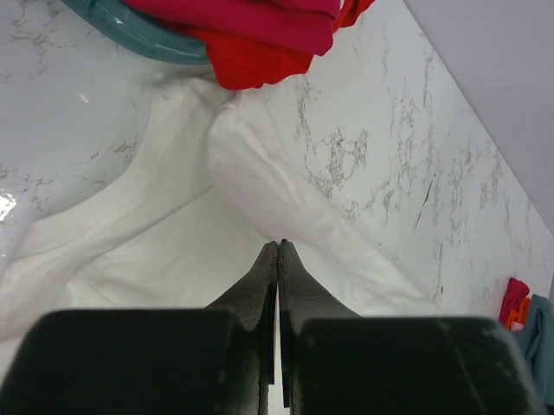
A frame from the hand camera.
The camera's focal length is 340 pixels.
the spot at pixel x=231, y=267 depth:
12.9 in
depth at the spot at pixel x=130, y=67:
11.1 in
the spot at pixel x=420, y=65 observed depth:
20.3 in
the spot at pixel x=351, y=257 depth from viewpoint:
13.7 in
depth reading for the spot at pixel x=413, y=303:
16.9 in
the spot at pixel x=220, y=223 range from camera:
12.7 in
